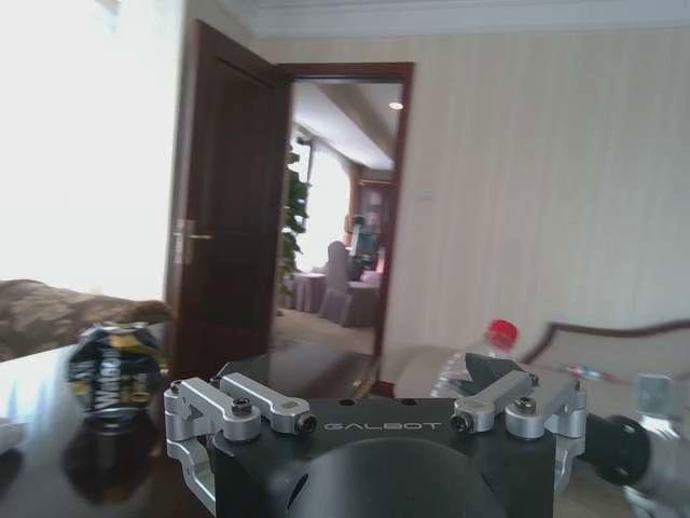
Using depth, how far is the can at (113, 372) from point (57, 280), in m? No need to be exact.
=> 2.6
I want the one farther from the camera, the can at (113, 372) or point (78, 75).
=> point (78, 75)
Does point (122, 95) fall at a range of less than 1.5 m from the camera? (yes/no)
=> No
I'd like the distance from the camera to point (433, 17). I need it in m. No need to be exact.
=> 2.5
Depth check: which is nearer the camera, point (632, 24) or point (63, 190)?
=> point (632, 24)
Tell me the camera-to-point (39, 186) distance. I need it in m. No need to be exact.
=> 2.4
